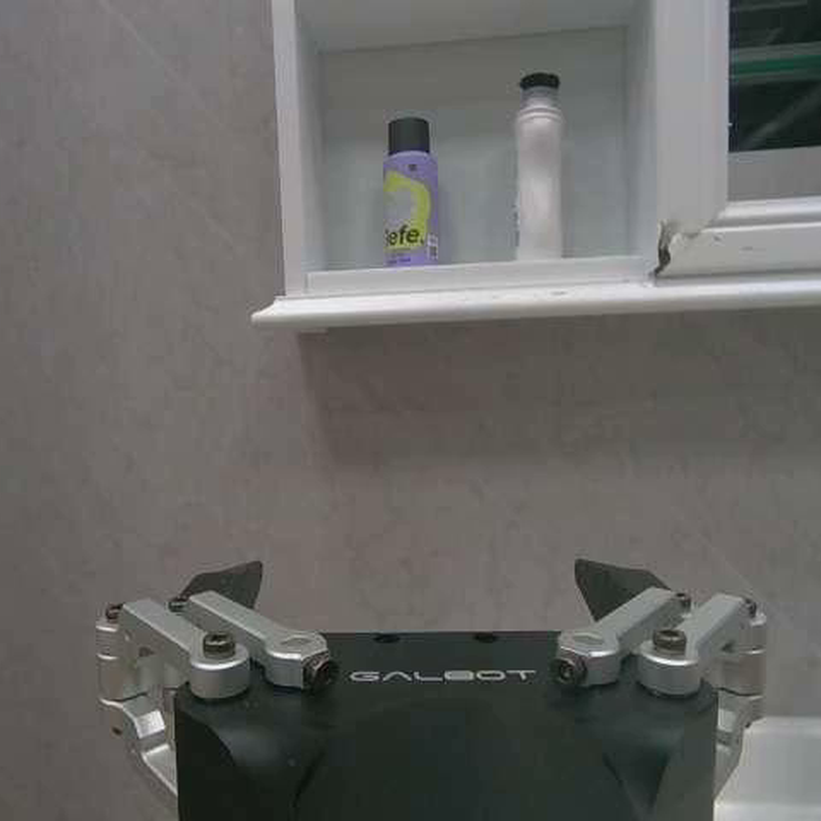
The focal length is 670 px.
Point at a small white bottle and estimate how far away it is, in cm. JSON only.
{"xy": [541, 124], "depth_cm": 50.8}
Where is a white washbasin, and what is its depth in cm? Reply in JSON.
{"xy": [784, 779], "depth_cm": 56.3}
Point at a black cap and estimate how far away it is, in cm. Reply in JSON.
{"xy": [407, 132], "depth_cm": 52.3}
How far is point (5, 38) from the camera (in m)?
0.620
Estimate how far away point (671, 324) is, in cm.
57.7
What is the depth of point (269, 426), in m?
0.625
